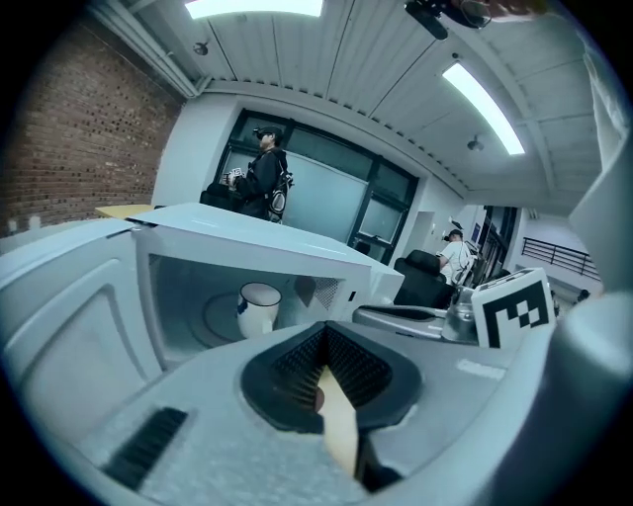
1. Of the point at <435, 285> and the point at <252, 303>, is the latter farther from the camera?
no
2. Say which is nearer to the lens: the point at <277, 336> or the point at <289, 201>.
the point at <277, 336>
3. At what distance from the camera does the point at <423, 160> appear? (in feet) Round it.
about 7 feet
4. Please estimate how far the point at <423, 160> lies from the point at <337, 194>. (in feet) Round it.
about 5 feet
5. Estimate the real-world distance between the point at <289, 201> and the point at <435, 285>. (in feet) Round it.
about 7 feet
6. Please report the distance between the lens and the point at <379, 122>. (in feet) Round it.
about 6 feet
